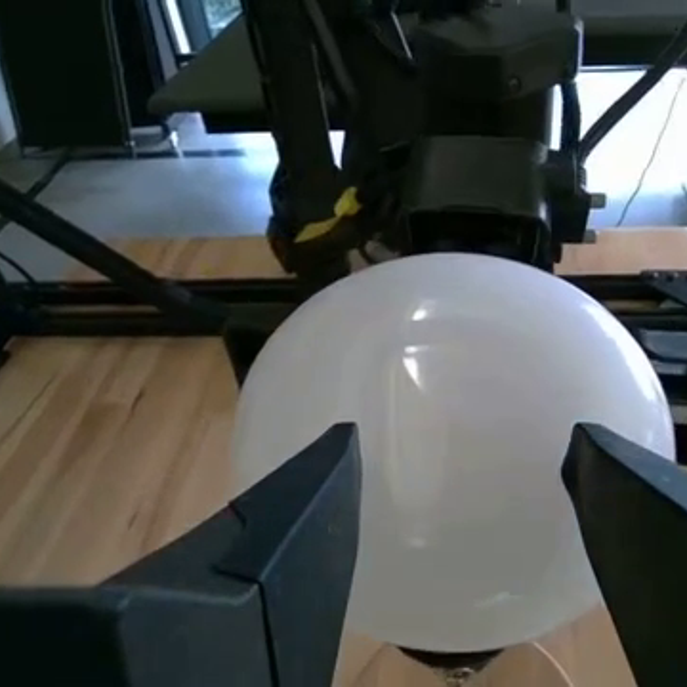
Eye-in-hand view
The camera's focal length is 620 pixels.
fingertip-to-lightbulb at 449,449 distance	26 mm
